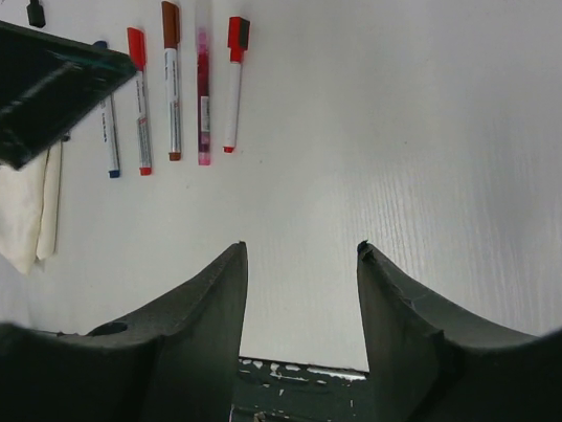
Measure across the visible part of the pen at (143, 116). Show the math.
True size ≈ 13.7 cm
Edges: (135, 29), (149, 174)
Apparent size = √((149 − 135)² + (174 − 29)²) = 146 px
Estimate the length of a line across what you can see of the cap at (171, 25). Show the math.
True size ≈ 3.9 cm
Edges: (170, 2), (172, 47)
Apparent size = √((172 − 170)² + (47 − 2)²) = 45 px
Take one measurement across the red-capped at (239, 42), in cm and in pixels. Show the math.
True size ≈ 3.3 cm
Edges: (239, 17), (239, 62)
Apparent size = 62 − 17 = 45 px
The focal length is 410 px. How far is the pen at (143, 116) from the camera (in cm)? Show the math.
Depth = focal length × true size ÷ apparent size = 410 × 13.7 ÷ 146 = 38.5 cm
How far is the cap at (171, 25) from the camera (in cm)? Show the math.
Depth = focal length × true size ÷ apparent size = 410 × 3.9 ÷ 45 = 35.5 cm
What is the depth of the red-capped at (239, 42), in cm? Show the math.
Depth = focal length × true size ÷ apparent size = 410 × 3.3 ÷ 45 = 30.1 cm
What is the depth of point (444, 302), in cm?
9.2
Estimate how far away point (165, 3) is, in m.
0.356
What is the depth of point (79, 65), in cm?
20.7
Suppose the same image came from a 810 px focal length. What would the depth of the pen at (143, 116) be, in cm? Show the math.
Depth = focal length × true size ÷ apparent size = 810 × 13.7 ÷ 146 = 76.0 cm
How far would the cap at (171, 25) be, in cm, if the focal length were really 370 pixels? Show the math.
Depth = focal length × true size ÷ apparent size = 370 × 3.9 ÷ 45 = 32.1 cm
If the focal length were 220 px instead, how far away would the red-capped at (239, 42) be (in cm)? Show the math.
Depth = focal length × true size ÷ apparent size = 220 × 3.3 ÷ 45 = 16.1 cm
